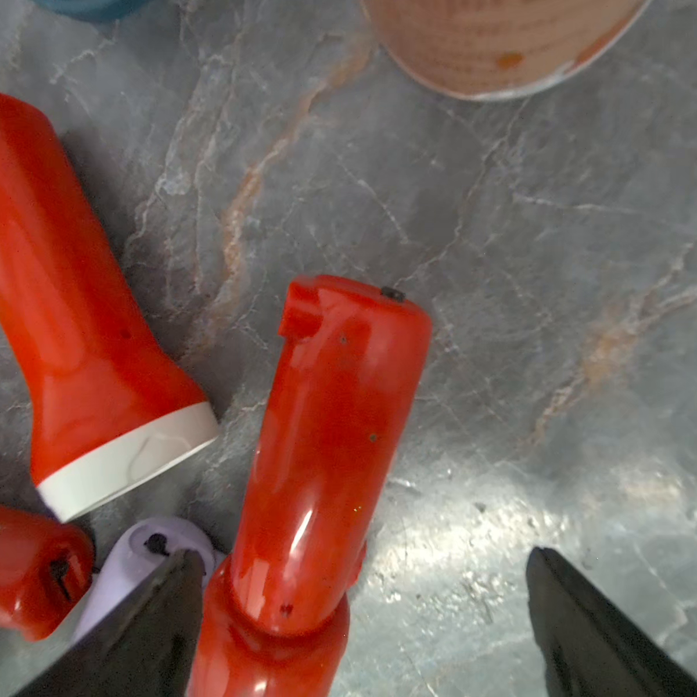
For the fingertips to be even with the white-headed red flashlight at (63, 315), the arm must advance 3.8 cm.
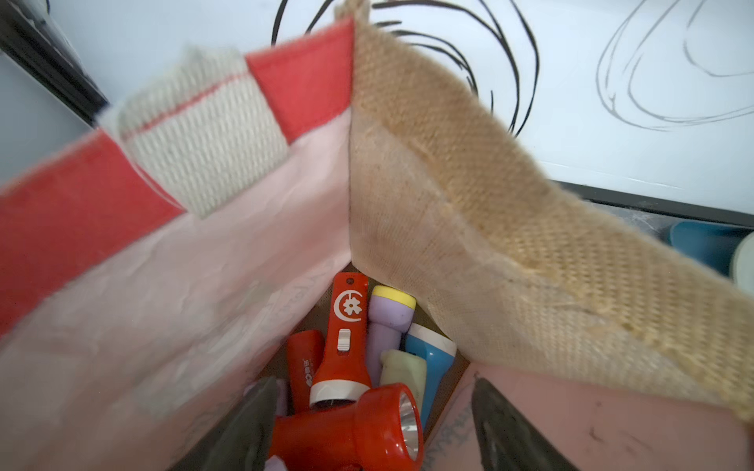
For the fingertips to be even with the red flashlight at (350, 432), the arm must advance 3.4 cm.
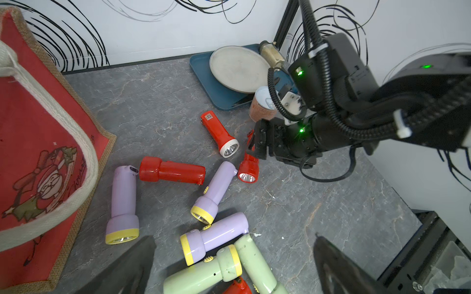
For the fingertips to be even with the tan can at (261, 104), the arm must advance 35.4 cm.
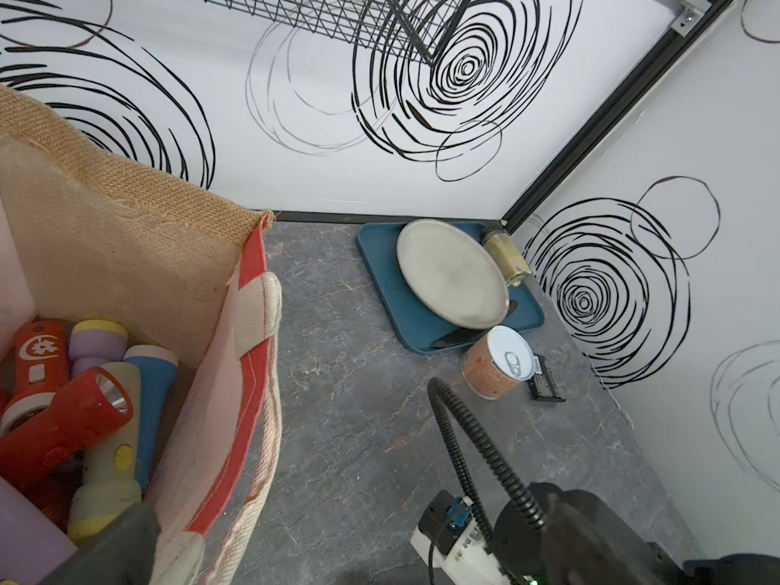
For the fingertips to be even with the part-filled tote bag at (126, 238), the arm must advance 18.7 cm.
